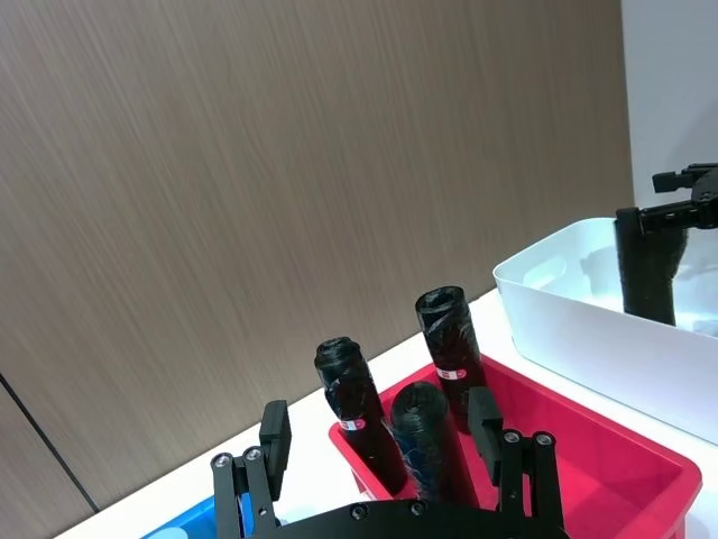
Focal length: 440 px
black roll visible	yes
